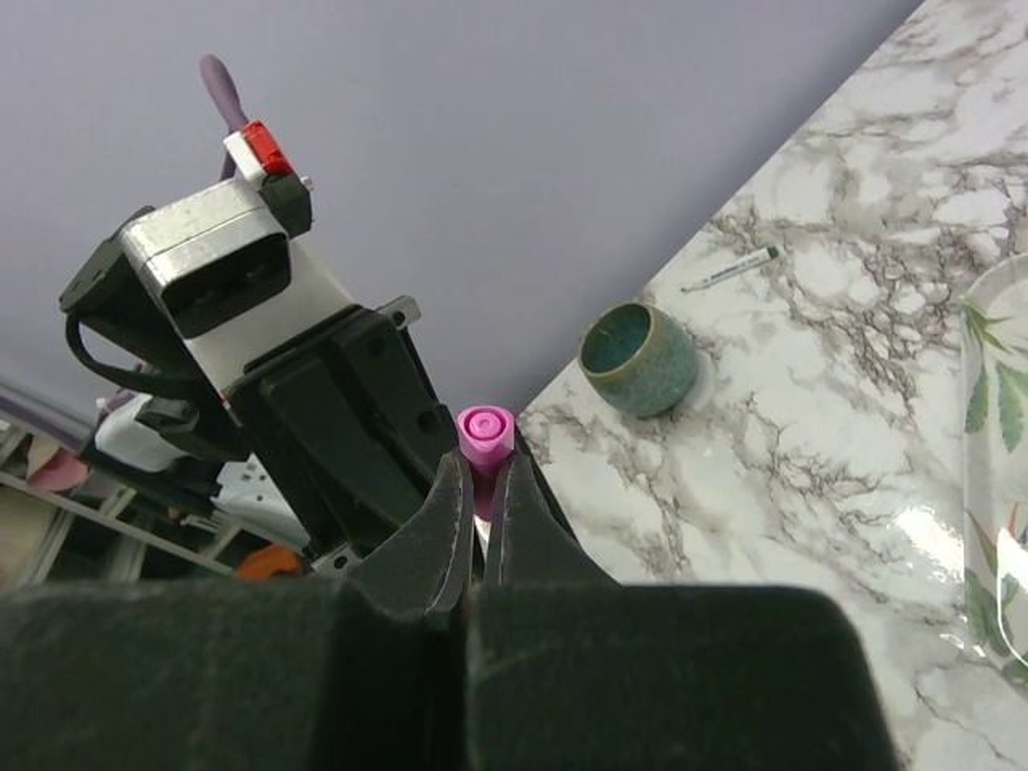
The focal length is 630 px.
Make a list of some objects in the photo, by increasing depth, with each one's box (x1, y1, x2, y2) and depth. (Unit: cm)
1. leaf print tray: [962, 255, 1028, 686], 46.0 cm
2. green ceramic cup: [578, 302, 699, 418], 58.5 cm
3. white marker: [681, 246, 781, 292], 66.1 cm

